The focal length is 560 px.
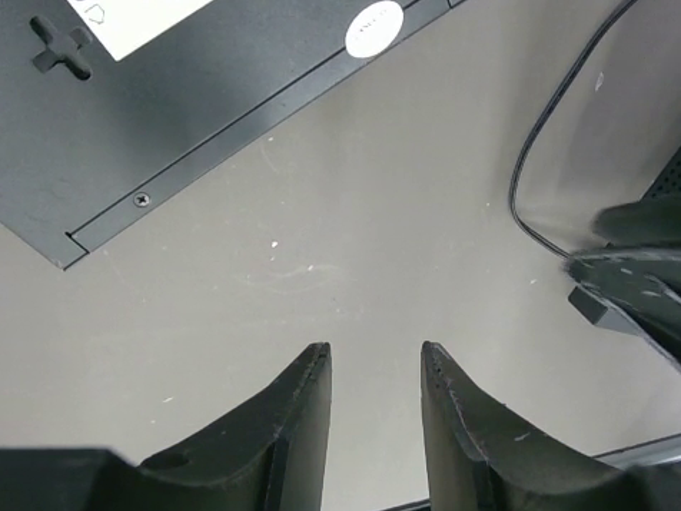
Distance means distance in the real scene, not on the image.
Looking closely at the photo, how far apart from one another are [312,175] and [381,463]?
8.30 inches

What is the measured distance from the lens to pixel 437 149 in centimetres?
23.2

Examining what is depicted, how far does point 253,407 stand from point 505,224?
201 mm

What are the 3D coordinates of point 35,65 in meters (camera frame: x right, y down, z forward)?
(-0.078, -0.049, 0.149)

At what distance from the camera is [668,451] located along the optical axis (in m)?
0.489

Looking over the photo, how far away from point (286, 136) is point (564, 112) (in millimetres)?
124

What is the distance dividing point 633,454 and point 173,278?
43.8cm

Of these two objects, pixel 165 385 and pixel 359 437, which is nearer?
pixel 165 385

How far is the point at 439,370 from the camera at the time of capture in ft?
0.386

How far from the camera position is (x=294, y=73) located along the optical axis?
17.2 centimetres

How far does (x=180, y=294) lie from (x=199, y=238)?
0.027 metres

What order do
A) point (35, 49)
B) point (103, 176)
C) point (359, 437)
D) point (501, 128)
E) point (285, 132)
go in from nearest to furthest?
point (35, 49) < point (103, 176) < point (285, 132) < point (501, 128) < point (359, 437)

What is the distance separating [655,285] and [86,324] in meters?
0.223

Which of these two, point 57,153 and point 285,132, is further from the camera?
point 285,132

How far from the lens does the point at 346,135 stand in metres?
0.216

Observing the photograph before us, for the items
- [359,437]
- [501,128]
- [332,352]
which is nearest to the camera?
[501,128]

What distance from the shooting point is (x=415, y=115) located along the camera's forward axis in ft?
0.724

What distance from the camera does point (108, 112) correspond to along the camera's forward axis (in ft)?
0.527

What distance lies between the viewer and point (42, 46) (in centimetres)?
14.7

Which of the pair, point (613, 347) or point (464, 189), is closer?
point (464, 189)

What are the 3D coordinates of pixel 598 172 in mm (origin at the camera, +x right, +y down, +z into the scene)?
(127, -41, 270)

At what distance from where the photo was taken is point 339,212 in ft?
0.769

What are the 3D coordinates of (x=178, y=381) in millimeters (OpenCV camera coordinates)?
(-74, 58, 256)
